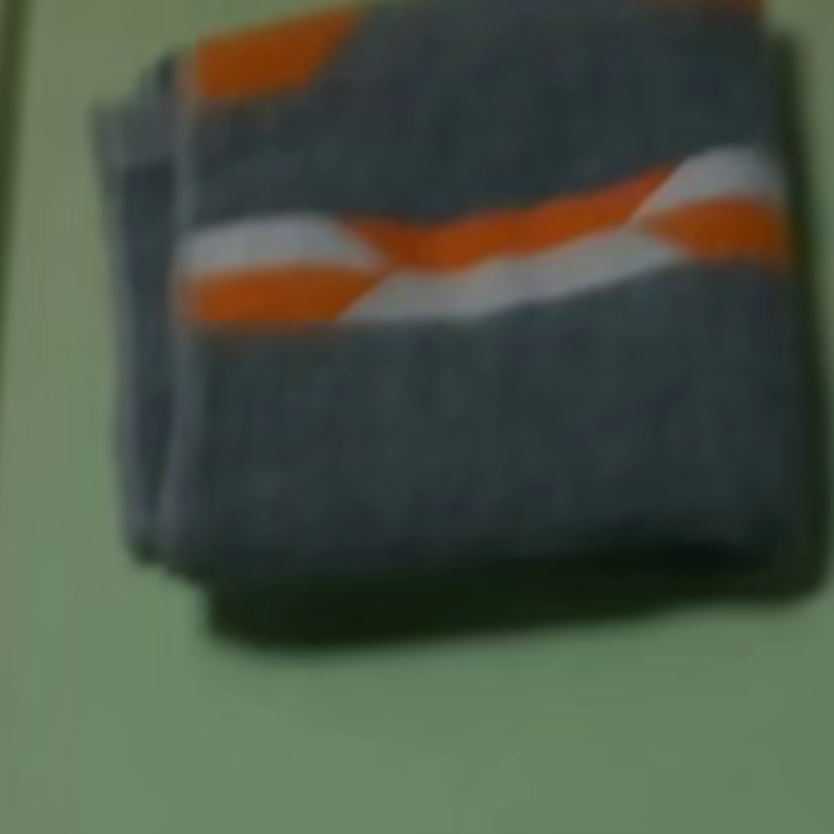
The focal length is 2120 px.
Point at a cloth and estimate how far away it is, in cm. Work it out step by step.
Position in the image: (455, 301)
Edge pixels: (116, 287), (788, 240)
Span in the image = sqrt((788 - 116)^2 + (287 - 240)^2) = 674 px
Actual span ≈ 17.3 cm
Distance from the camera = focal length * actual span / span in the image = 2120 * 17.3 / 674 = 54.4 cm
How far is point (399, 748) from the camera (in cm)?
52.0
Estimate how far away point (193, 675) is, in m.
0.534
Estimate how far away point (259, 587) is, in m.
0.510
